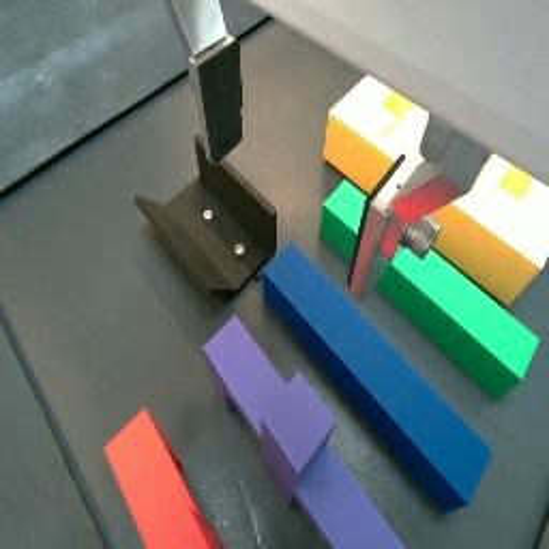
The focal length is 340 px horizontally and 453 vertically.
**Question:** i need the depth for the green bar near (429, 290)
[cm] Digits only.
**Answer:** 29.1

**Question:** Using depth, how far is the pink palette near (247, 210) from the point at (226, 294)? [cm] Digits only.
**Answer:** no pink palette in this image

**Question:** Measure how far the point at (219, 475) and the point at (58, 528) are from each other. [cm] Digits only.
**Answer:** 11.2

**Question:** How far from the camera would you say the point at (496, 410) is? [cm] Digits only.
**Answer:** 28.3

